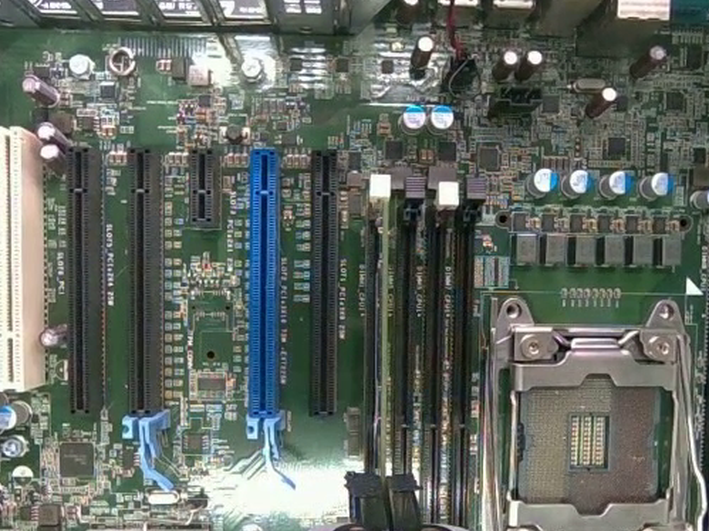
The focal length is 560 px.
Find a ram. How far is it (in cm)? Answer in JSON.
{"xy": [384, 337], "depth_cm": 19.5}
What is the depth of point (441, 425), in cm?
20.0
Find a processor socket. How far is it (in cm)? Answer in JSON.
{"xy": [590, 430], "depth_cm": 20.0}
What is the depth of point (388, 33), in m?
0.20
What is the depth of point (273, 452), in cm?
19.2
